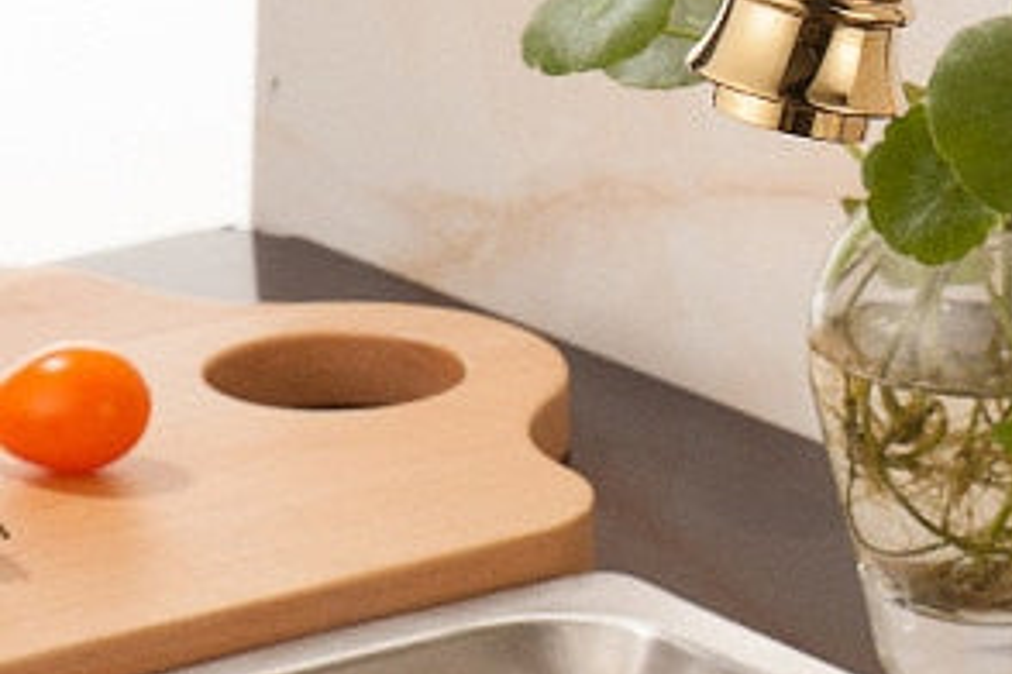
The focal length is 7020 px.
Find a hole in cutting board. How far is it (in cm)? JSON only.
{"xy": [332, 369], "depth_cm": 156.5}
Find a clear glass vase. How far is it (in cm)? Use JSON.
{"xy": [1003, 452], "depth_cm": 137.0}
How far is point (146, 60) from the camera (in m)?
2.072
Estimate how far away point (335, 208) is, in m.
1.706
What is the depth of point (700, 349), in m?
1.598
